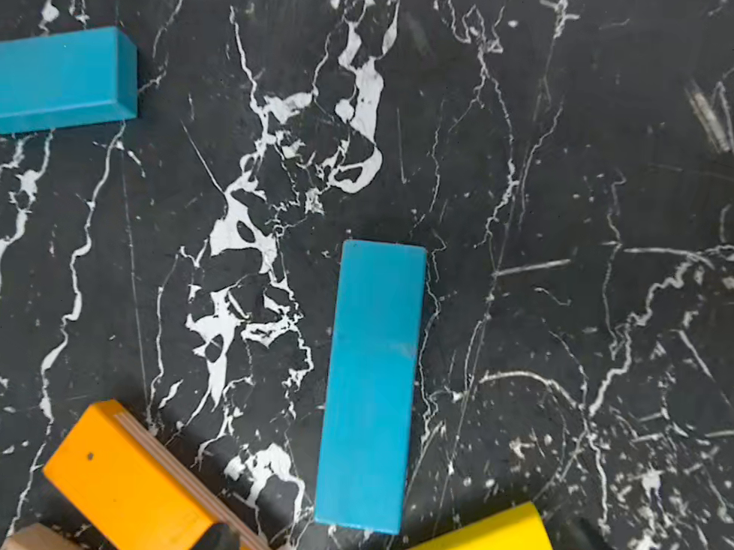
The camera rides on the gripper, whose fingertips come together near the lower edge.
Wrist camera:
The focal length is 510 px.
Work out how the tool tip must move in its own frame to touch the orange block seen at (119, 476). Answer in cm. left by 9.9cm, down by 5.3cm and forward by 6.2cm
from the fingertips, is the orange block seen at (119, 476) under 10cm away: no
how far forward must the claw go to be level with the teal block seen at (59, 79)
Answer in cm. 13.6cm
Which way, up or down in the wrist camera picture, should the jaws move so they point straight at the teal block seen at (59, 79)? up
